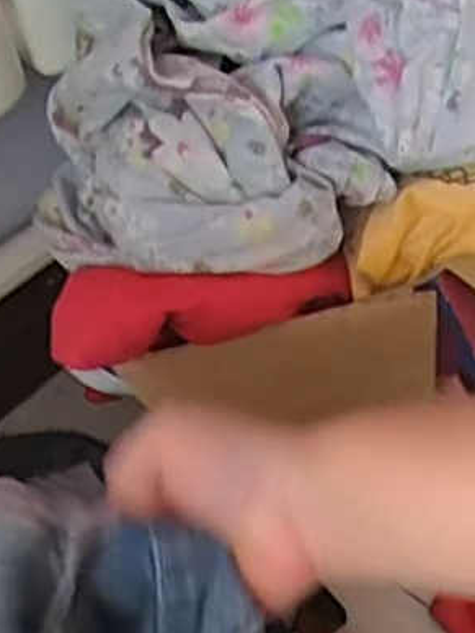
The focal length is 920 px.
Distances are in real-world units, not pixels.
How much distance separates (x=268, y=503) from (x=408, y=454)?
0.057 m

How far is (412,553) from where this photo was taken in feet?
1.061

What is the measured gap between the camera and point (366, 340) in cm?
54.5

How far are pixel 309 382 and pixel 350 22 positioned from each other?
0.212m

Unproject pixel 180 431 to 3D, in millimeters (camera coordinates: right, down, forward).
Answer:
(-21, 44, 350)

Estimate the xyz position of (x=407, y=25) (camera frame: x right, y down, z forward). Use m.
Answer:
(0.087, -0.149, 0.474)

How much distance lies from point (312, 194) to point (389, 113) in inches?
2.38

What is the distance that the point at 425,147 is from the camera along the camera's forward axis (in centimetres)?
50.4

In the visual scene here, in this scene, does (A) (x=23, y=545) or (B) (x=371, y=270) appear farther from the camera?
(B) (x=371, y=270)

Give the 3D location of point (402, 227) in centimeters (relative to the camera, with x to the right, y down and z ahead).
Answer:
(9.6, -5.2, 53.4)

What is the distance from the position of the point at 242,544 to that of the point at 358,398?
0.238 meters

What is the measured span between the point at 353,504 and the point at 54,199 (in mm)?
370

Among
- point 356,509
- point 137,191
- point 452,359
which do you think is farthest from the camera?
point 452,359

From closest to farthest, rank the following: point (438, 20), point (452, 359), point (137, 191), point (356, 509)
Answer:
point (356, 509) → point (438, 20) → point (137, 191) → point (452, 359)

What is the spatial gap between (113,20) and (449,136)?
19.6 cm

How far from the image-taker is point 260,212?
50.7 cm

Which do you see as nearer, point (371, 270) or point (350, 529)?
point (350, 529)

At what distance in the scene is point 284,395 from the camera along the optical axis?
580 millimetres

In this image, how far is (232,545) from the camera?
1.144 ft

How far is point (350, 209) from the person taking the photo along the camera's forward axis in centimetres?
56.0

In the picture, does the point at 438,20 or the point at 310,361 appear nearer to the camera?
the point at 438,20

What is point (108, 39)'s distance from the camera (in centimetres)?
53.3

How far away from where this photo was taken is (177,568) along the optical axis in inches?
13.58
